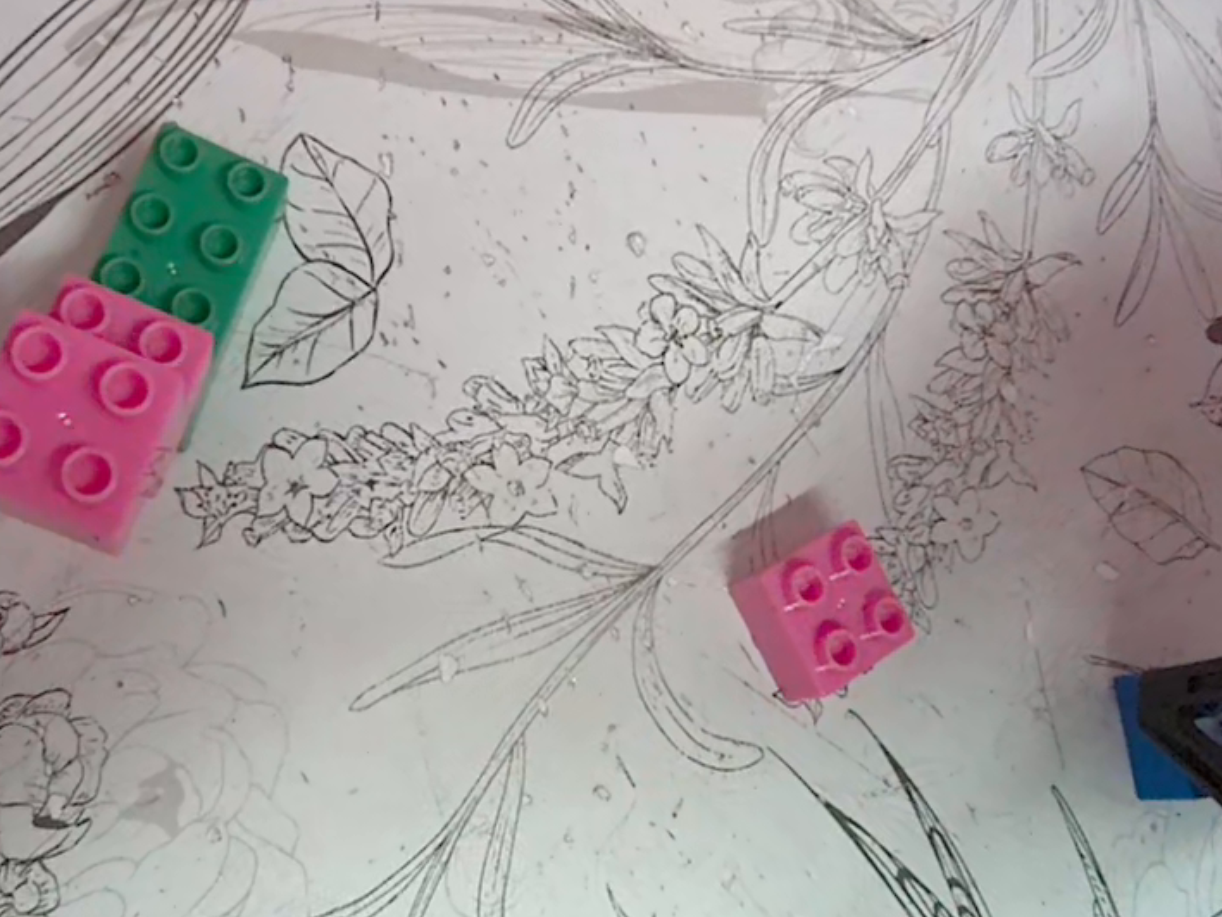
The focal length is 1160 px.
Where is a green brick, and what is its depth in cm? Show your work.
Pixel: (200, 216)
Edges: (125, 199), (259, 260)
Apparent span = √((259 − 125)² + (260 − 199)²) = 147 px
True span ≈ 3.2 cm
Depth = focal length × true span / apparent span = 1160 × 3.2 / 147 = 25.3 cm
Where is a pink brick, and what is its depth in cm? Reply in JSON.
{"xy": [97, 381], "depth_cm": 21.1}
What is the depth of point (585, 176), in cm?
31.9
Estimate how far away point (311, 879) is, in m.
0.253
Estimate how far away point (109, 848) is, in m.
0.244
